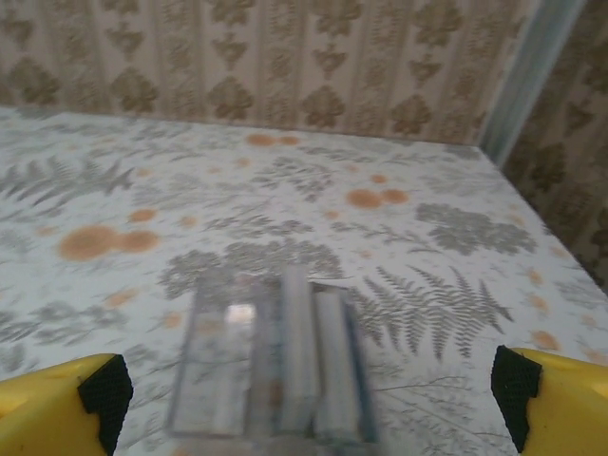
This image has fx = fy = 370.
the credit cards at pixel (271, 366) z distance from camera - 25.3 centimeters
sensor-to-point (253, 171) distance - 45.0 centimeters
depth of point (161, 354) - 25.1 centimeters
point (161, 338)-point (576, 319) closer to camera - point (161, 338)
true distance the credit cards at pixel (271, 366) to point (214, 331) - 5.0 centimeters
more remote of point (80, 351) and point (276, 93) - point (276, 93)
